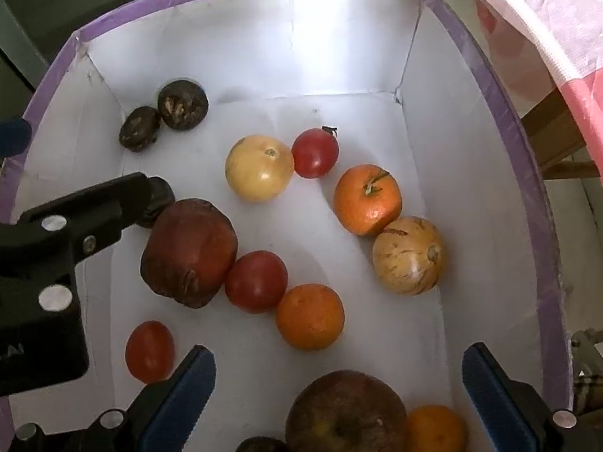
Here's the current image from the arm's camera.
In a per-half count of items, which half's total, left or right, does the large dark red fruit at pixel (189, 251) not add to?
right
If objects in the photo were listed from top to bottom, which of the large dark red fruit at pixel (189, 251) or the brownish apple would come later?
the brownish apple
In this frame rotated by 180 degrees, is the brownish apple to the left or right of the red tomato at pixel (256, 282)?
left
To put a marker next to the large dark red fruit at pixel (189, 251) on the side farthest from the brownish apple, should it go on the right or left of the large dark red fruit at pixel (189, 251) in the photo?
left
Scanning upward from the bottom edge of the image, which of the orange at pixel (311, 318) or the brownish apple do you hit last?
the orange
